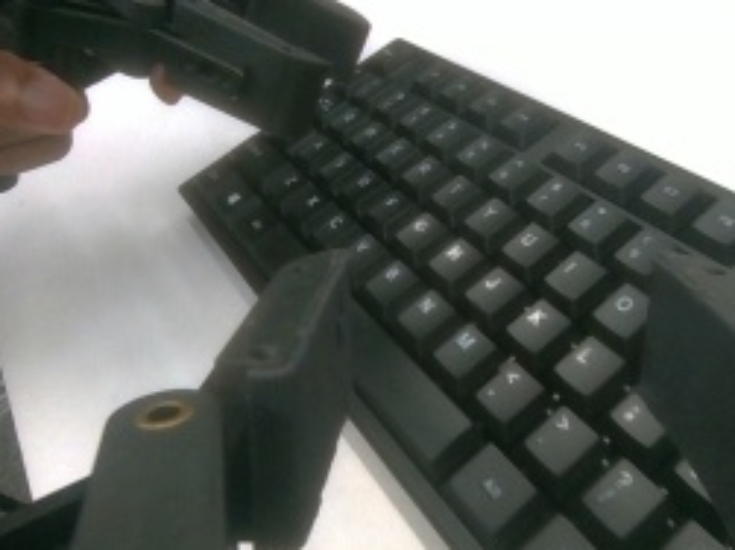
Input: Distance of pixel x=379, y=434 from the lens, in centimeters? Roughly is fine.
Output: Pixel x=379, y=434 sits about 17 cm away.
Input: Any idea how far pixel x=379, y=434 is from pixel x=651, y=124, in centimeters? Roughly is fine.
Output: Somewhere around 16 cm.
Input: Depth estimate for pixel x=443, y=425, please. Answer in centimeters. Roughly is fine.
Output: It's about 16 cm away.
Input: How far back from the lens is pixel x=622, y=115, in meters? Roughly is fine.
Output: Depth: 0.25 m.
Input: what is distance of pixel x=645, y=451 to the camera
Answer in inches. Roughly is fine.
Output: About 5 in.
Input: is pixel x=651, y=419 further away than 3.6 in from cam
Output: yes
